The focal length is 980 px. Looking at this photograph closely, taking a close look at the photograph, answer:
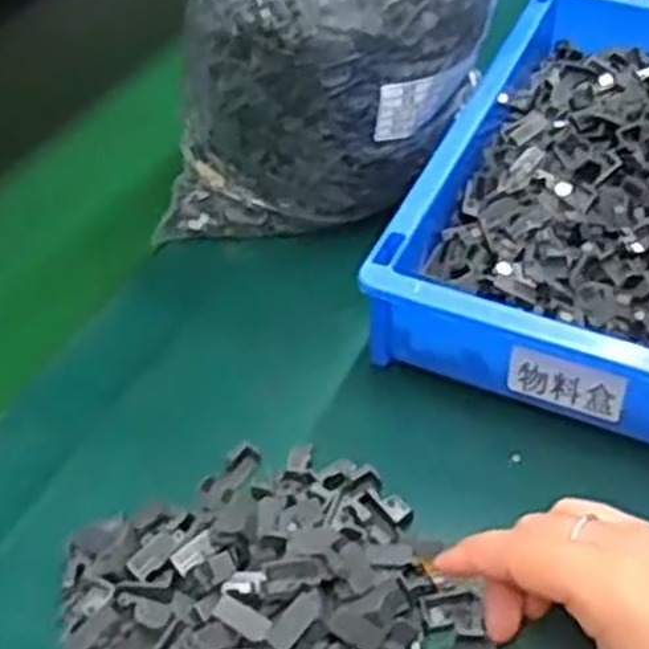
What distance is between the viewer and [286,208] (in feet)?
1.73

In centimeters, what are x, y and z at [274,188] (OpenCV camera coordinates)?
(-2.6, -7.2, 51.5)

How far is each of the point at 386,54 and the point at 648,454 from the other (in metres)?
0.22

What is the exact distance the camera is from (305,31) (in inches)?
16.97

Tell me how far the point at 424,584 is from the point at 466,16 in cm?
26.3

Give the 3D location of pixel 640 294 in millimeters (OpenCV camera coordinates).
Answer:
(147, -14, 455)

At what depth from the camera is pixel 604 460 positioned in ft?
1.45

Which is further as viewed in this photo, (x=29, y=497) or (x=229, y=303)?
(x=229, y=303)

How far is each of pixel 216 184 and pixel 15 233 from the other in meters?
0.17

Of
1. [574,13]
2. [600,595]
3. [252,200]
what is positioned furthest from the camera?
[574,13]

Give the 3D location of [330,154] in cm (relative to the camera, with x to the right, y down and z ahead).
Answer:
(0.3, -8.5, 48.6)

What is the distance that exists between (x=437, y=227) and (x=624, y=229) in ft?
0.31

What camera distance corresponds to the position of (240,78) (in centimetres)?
46.7

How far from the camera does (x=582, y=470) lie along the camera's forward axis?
1.439ft

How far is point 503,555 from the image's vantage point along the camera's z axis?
0.35m

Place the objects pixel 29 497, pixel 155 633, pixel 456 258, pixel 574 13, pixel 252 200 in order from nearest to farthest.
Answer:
pixel 155 633
pixel 29 497
pixel 456 258
pixel 252 200
pixel 574 13

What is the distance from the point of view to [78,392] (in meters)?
0.46

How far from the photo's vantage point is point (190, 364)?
476 mm

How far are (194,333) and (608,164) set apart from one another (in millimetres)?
231

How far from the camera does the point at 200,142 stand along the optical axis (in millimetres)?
531

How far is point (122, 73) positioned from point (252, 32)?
1.366 feet

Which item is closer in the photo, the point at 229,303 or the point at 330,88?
the point at 330,88

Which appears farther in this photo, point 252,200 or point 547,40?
point 547,40
